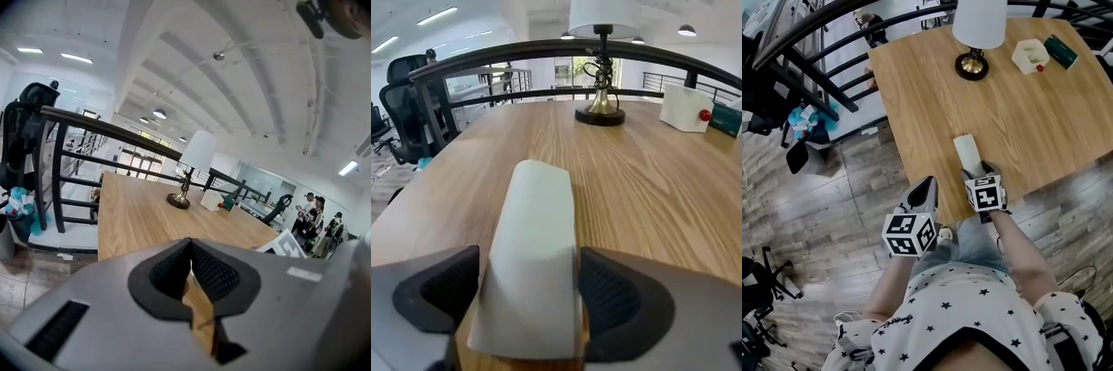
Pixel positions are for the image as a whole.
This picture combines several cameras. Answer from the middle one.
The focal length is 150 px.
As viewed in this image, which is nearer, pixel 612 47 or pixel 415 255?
pixel 415 255

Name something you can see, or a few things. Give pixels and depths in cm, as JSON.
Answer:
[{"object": "roll", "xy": [534, 245], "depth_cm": 9.8}]

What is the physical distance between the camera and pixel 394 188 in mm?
1231

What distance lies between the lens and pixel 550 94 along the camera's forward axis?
2.305ft

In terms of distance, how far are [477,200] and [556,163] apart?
0.386 ft

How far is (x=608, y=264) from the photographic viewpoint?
7.1 centimetres

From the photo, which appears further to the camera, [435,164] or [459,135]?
[459,135]

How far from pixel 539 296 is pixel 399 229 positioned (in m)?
0.168

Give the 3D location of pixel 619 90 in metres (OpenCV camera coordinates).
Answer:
(0.337, -0.464, 0.699)

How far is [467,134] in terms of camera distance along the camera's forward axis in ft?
1.092

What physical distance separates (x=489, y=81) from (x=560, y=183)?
2.174 meters

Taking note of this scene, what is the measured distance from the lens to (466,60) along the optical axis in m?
0.506

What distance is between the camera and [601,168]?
0.215 m

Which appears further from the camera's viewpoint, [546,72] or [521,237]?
[546,72]

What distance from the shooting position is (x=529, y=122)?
14.73 inches

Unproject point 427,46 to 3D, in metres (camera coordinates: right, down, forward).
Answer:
(-3.717, -4.255, 2.602)

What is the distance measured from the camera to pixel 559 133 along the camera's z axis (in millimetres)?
315

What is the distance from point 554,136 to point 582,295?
274 millimetres
